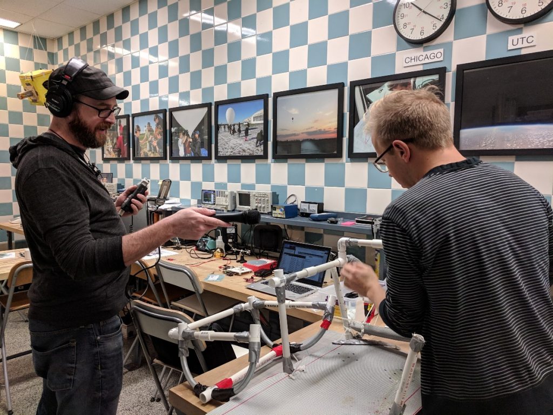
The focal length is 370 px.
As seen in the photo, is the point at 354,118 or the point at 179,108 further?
the point at 179,108

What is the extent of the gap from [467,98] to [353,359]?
1599 millimetres

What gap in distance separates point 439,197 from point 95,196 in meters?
1.03

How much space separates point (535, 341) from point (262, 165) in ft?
7.80

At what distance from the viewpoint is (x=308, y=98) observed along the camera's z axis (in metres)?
2.67

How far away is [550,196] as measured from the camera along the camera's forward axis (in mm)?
1852

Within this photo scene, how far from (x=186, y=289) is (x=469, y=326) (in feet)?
7.90

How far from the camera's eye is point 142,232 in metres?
1.13

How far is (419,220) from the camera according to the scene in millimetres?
779

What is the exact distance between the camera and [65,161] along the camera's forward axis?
3.67 feet

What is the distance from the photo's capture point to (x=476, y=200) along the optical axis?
31.2 inches

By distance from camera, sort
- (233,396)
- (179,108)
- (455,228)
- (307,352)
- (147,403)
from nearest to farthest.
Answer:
(455,228)
(233,396)
(307,352)
(147,403)
(179,108)

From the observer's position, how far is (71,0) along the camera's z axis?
400 centimetres

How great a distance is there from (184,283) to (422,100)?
5.70 ft

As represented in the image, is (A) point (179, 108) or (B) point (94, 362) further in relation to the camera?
(A) point (179, 108)

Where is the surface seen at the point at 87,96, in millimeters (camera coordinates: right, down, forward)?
(-635, -373, 1229)

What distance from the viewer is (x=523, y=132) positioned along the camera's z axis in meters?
1.87

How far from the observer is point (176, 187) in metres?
3.78

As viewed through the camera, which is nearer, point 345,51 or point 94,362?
point 94,362

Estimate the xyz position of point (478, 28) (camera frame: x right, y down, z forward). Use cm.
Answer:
(110, -97, 200)

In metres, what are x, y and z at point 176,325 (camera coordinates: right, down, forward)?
(-0.41, 0.48, 1.49)

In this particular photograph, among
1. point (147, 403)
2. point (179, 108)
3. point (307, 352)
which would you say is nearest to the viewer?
point (307, 352)

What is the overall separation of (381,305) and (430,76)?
1714 mm
